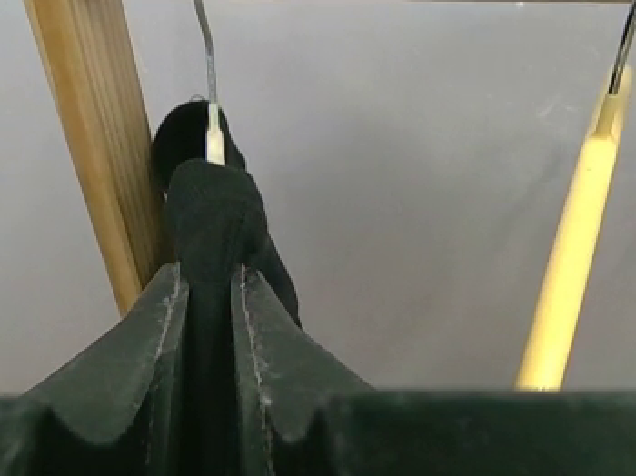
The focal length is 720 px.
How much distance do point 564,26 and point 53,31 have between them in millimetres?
344

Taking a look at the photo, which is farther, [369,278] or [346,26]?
[369,278]

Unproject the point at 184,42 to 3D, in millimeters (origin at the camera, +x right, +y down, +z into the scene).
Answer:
(-94, -138, 490)

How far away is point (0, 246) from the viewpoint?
0.614m

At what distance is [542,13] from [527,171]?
12.0 centimetres

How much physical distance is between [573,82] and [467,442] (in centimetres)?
50.2

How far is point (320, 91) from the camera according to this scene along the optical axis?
1.672 feet

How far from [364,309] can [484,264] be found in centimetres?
11.0

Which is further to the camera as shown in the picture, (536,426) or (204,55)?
(204,55)

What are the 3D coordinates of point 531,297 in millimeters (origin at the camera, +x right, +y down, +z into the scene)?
(173, 48, 618)

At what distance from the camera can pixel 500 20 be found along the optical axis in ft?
1.548

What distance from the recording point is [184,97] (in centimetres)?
51.8

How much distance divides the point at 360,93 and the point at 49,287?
1.125ft

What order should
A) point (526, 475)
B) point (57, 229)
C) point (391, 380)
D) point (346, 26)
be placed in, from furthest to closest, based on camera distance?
point (391, 380) → point (57, 229) → point (346, 26) → point (526, 475)

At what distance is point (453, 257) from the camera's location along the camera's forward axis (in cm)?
59.8

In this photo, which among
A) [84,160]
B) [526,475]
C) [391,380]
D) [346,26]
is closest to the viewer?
[526,475]

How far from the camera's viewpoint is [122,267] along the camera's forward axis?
1.068 ft

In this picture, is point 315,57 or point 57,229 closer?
point 315,57

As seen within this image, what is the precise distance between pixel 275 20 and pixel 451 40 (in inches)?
4.64

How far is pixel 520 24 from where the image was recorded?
473mm

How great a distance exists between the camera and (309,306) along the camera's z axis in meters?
0.645

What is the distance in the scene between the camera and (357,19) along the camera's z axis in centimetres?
47.5

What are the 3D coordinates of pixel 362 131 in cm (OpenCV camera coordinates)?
(3.1, -7.8, 52.9)
